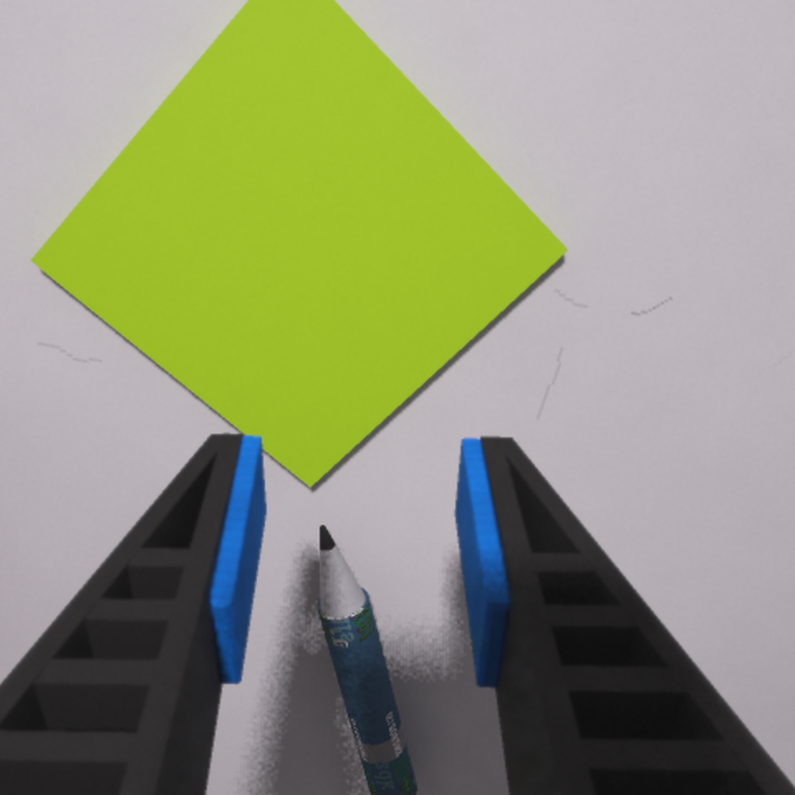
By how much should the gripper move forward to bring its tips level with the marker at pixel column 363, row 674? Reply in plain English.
The axial distance from the jaws to the marker at pixel column 363, row 674 is 1.7 in.
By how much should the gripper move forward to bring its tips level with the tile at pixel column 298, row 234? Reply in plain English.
The axial distance from the jaws to the tile at pixel column 298, row 234 is 2.5 in.
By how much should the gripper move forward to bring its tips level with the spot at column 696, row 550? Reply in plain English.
The axial distance from the jaws to the spot at column 696, row 550 is 2.4 in.
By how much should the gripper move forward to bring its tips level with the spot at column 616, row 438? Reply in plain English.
The axial distance from the jaws to the spot at column 616, row 438 is 2.5 in.
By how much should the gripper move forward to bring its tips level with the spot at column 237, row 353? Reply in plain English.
The axial distance from the jaws to the spot at column 237, row 353 is 2.4 in.
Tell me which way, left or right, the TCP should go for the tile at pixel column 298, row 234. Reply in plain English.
The tile at pixel column 298, row 234 lies to the gripper's left.
